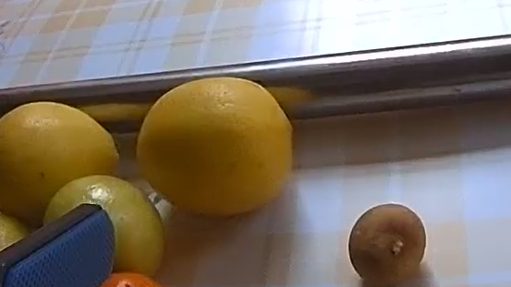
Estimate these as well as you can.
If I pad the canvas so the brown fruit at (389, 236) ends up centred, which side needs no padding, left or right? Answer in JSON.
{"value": "left"}
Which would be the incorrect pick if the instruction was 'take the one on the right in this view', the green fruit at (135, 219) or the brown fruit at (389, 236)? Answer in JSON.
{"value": "the green fruit"}
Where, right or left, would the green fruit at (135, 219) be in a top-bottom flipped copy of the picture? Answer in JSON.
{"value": "left"}
